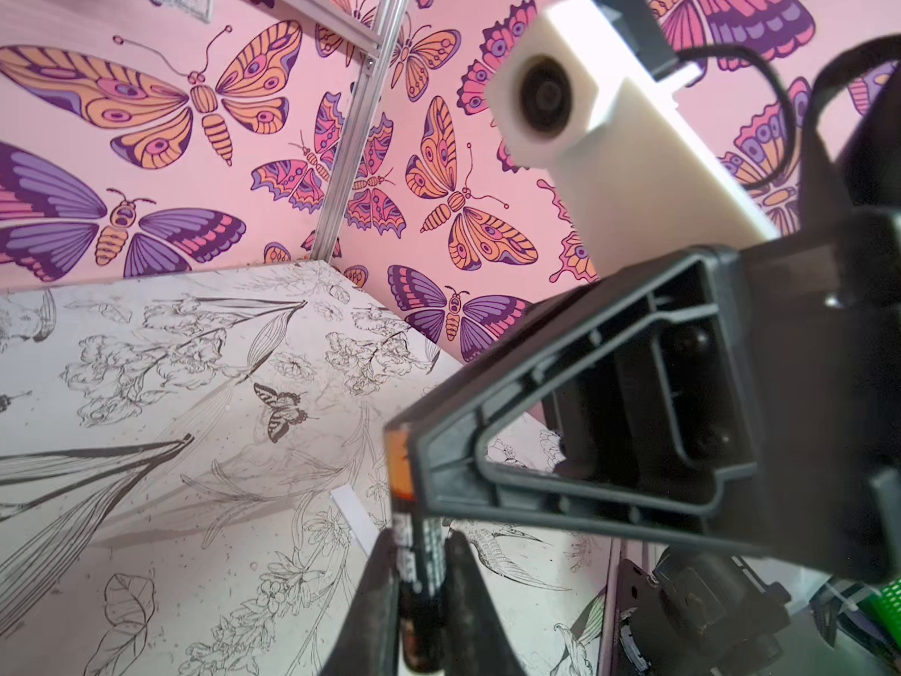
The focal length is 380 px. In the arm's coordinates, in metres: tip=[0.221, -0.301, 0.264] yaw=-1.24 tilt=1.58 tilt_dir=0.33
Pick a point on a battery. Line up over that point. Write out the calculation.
Battery: pixel (420, 585)
Going straight down, the gripper lands at: (424, 552)
Gap right in the picture ≈ -0.006 m
Gap up in the picture ≈ -0.016 m
Picture right, in the arm's axes = (cos(yaw), sin(yaw)) = (cos(-1.24), sin(-1.24)) = (0.325, -0.946)
Picture up, in the arm's axes = (-sin(yaw), cos(yaw)) = (0.946, 0.325)
Move = gap right * picture right + gap up * picture up = -0.006 * (0.325, -0.946) + (-0.016) * (0.946, 0.325) = (-0.017, 0.000) m
New position = tip + move = (0.221, -0.301) + (-0.017, 0.000) = (0.204, -0.301) m
Length of the move = sqrt((-0.017)^2 + 0.000^2) = 0.017 m
Already lined up (within 0.02 m)? 0.017 < 0.02, so yes
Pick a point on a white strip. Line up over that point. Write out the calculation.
White strip: pixel (355, 516)
Going straight down, the gripper lands at: (424, 552)
Gap right in the picture ≈ 0.023 m (measured in the arm's xy plane; from this camera angle, the point appears left of the landing spot)
Gap up in the picture ≈ 0.210 m
Picture right, in the arm's axes = (cos(yaw), sin(yaw)) = (cos(-1.24), sin(-1.24)) = (0.325, -0.946)
Picture up, in the arm's axes = (-sin(yaw), cos(yaw)) = (0.946, 0.325)
Move = gap right * picture right + gap up * picture up = 0.023 * (0.325, -0.946) + 0.210 * (0.946, 0.325) = (0.206, 0.046) m
New position = tip + move = (0.221, -0.301) + (0.206, 0.046) = (0.427, -0.255) m
Length of the move = sqrt(0.206^2 + 0.046^2) = 0.211 m
Already lined up (within 0.02 m)? 0.211 >= 0.02, so no
